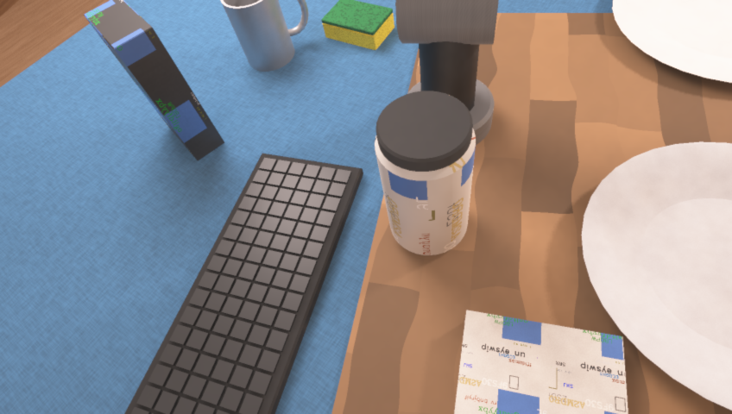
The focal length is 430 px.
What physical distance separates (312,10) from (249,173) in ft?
1.081

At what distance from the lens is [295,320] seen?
407mm

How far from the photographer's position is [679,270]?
38.7cm

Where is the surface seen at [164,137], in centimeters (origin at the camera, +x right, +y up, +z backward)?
(-27.4, 9.5, -59.0)

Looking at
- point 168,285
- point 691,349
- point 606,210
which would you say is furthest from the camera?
point 168,285

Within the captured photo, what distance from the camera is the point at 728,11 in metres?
0.553

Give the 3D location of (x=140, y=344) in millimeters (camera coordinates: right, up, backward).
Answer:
(-225, -137, -431)

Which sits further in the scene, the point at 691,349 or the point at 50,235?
the point at 50,235

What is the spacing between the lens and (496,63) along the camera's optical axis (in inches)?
22.43

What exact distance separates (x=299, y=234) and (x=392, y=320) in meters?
0.131

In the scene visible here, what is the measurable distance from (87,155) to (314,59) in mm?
340

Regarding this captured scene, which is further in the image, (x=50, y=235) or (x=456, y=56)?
(x=50, y=235)

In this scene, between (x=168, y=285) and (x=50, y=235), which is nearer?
(x=168, y=285)

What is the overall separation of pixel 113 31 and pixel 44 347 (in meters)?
0.328

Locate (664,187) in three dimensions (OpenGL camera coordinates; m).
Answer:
(0.294, 0.019, -0.427)

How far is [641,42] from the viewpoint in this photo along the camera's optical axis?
0.532 m

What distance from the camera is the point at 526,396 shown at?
1.101 ft

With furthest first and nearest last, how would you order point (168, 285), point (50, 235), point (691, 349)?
point (50, 235) → point (168, 285) → point (691, 349)

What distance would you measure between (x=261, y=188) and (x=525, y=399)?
1.104 feet

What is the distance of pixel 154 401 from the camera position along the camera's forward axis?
382 mm

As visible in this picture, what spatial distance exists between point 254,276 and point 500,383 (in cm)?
24.7

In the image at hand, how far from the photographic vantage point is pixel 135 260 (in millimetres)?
487

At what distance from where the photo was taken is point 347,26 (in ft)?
2.013
